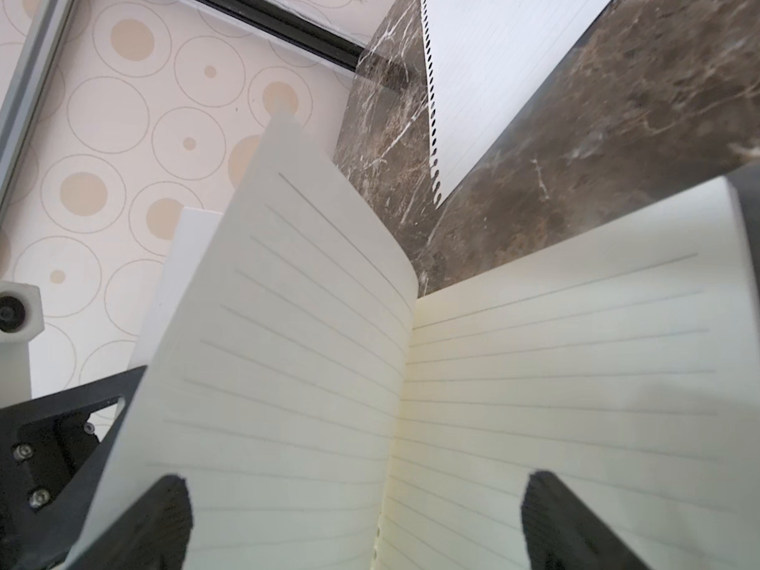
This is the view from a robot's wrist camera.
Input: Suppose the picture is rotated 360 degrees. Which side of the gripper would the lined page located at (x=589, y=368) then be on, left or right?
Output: Right
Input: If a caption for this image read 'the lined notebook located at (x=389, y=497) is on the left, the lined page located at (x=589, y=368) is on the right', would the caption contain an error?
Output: No
